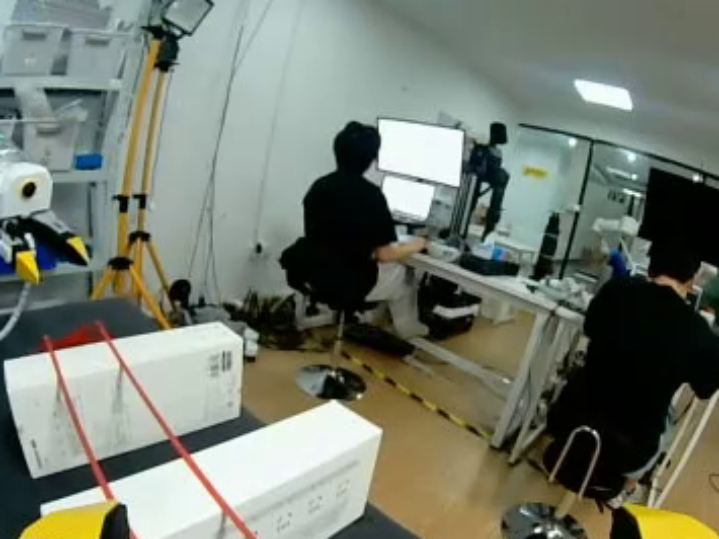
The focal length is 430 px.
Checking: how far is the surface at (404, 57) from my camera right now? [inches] Approx. 145.9 in
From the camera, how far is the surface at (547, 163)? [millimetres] Approx. 5679 mm
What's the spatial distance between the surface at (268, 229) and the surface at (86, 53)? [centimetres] Approx. 190.9 cm
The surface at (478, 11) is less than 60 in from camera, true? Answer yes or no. No
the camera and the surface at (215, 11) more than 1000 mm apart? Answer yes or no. Yes
